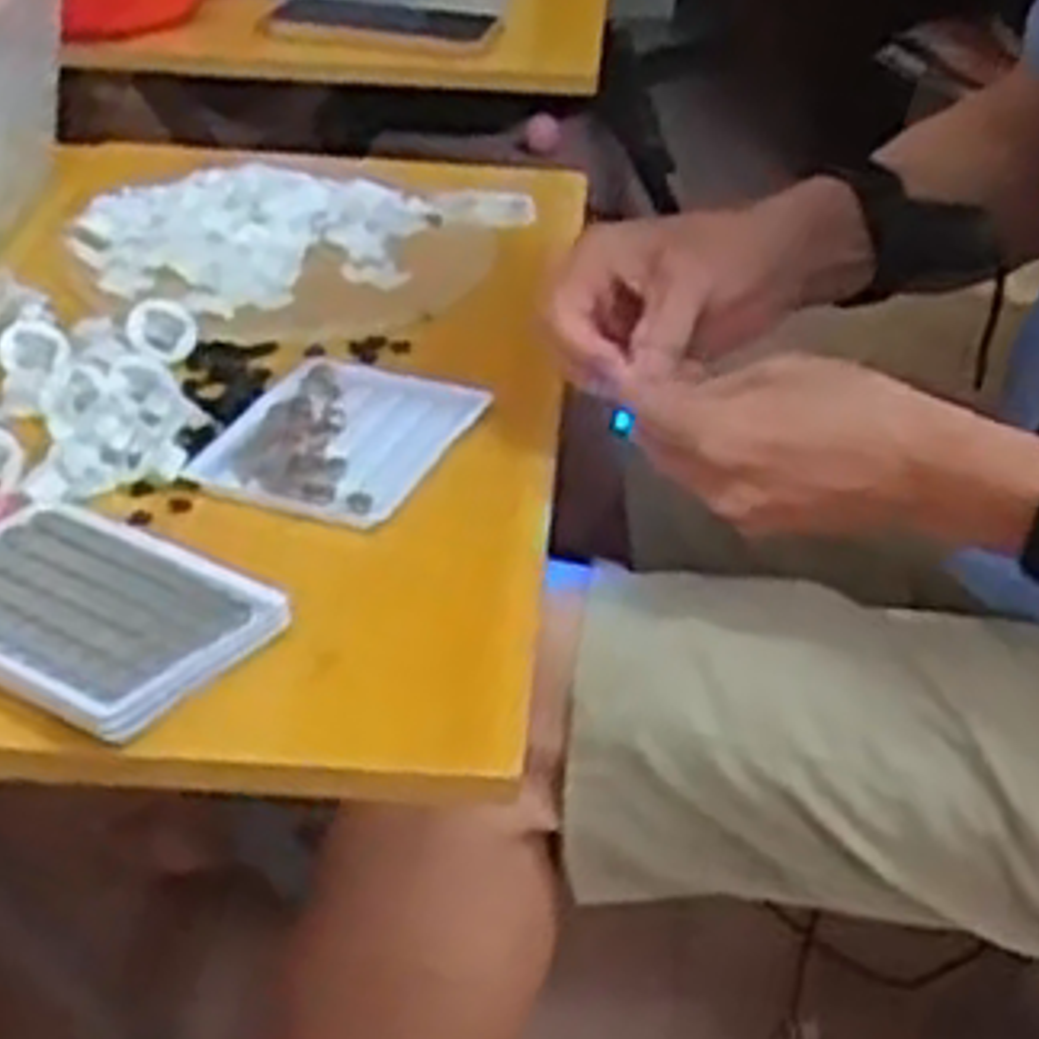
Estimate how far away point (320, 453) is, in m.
0.867
